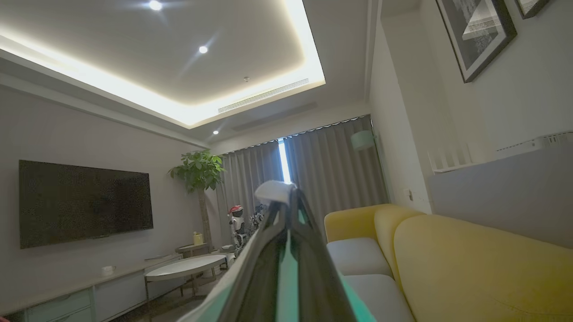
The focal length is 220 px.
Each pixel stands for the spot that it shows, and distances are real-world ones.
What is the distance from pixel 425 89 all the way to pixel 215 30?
184.7 centimetres

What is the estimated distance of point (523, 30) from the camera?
2.522 feet

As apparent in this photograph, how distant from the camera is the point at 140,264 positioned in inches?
95.14

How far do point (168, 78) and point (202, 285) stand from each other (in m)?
2.66

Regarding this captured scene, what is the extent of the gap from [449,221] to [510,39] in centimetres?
77.3

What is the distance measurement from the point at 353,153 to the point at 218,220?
269.8 centimetres

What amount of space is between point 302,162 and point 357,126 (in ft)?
3.51

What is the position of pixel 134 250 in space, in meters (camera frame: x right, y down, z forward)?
(-1.757, 0.825, 2.495)

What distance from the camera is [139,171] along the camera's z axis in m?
2.82

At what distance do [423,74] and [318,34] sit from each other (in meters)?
1.04

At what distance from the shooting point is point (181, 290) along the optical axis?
2718mm

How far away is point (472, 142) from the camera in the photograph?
4.340 ft

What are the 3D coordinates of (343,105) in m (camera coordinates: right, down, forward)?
(0.932, -1.211, 3.653)

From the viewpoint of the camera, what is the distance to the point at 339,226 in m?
2.72

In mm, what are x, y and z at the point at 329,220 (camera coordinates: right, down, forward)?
(544, 530, 2805)

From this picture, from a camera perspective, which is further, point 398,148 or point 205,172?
point 205,172

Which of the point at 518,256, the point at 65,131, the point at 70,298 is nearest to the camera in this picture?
the point at 518,256

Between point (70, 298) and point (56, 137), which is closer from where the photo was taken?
point (70, 298)

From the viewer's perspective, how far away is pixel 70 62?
206.7 cm

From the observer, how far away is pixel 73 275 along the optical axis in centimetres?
192.1

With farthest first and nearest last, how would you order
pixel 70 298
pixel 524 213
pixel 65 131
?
pixel 65 131 → pixel 70 298 → pixel 524 213

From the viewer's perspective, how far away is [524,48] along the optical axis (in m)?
0.79
